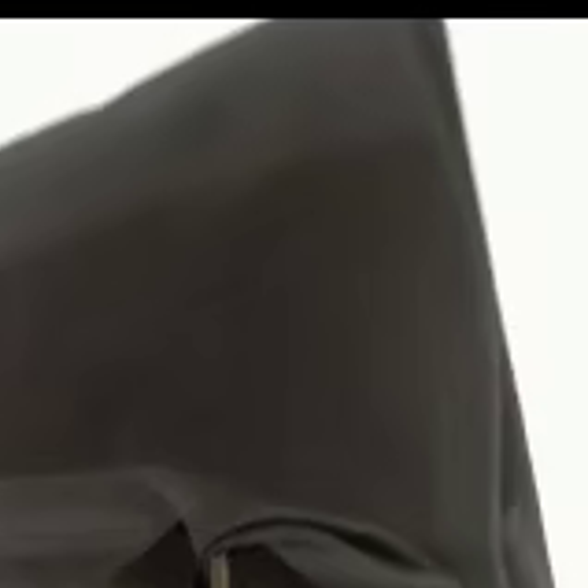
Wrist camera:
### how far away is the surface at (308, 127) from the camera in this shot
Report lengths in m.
0.228 metres

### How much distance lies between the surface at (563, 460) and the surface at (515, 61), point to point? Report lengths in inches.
3.9 inches

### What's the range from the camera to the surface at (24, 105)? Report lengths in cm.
28.4 centimetres

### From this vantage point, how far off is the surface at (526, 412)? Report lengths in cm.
22.4 centimetres

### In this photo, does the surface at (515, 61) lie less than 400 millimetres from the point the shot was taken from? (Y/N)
Y

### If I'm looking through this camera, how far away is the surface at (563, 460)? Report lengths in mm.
222 millimetres

